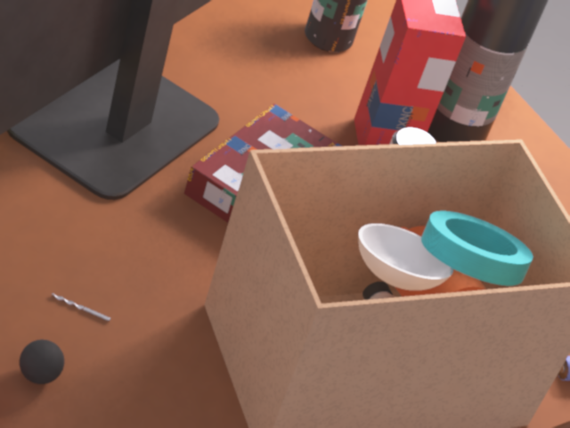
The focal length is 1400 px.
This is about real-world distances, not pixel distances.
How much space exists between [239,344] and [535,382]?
29.9cm

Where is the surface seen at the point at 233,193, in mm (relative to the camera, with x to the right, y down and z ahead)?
(-56, -23, 1546)

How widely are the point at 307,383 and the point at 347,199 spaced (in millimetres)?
224

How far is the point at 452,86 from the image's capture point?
5.645 ft

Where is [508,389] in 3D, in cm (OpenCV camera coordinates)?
(22.2, 17.4, 139.7)

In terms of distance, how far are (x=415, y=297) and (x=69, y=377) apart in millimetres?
358

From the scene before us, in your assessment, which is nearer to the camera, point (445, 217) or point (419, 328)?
point (419, 328)

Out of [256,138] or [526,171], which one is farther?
[256,138]

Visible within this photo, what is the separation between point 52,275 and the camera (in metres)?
1.45

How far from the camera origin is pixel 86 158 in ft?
5.18

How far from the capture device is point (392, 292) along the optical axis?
155.1 centimetres

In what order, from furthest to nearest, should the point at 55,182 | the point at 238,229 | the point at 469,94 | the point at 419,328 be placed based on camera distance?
the point at 469,94, the point at 55,182, the point at 238,229, the point at 419,328

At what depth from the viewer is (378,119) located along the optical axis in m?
1.67

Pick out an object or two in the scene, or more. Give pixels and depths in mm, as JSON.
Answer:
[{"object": "monitor", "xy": [89, 114], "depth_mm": 1634}]

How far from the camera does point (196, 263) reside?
151.6cm

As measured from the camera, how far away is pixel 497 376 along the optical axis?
4.505 feet

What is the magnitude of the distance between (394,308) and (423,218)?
25.9 cm

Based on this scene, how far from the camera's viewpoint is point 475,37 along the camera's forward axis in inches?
65.65
